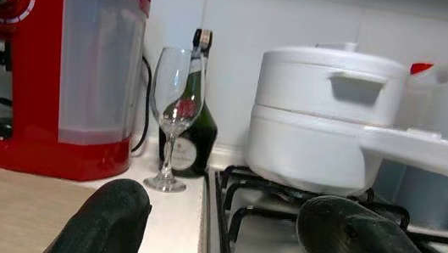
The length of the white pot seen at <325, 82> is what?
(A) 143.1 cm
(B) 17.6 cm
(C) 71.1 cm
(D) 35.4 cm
B
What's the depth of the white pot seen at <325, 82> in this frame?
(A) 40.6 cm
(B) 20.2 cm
A
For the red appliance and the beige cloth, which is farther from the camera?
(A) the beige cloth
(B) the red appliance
B
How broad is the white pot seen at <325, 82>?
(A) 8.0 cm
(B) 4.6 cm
A
